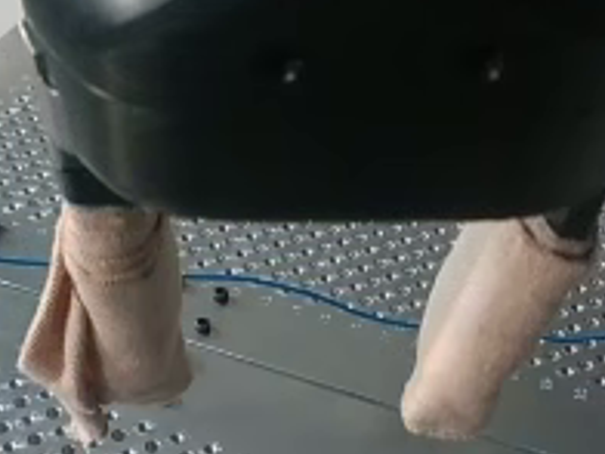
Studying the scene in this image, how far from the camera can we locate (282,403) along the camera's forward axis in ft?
1.749

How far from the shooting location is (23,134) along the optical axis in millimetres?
708

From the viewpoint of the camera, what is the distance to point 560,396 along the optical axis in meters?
0.560

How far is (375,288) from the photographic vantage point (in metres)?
0.619

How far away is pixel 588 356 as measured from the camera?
589 mm

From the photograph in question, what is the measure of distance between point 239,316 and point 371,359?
8.7 centimetres

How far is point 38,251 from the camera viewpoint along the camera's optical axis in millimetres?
610

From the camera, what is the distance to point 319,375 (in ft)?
1.815

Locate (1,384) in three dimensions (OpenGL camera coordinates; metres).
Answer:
(-0.171, -0.089, -0.520)

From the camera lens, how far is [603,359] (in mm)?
589

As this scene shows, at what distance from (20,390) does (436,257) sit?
0.293 meters

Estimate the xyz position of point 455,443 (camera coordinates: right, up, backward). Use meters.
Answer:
(0.086, -0.121, -0.524)

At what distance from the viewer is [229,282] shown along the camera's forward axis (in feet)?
1.992

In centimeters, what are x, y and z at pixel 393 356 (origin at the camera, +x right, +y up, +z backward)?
(5.6, -7.9, -57.2)
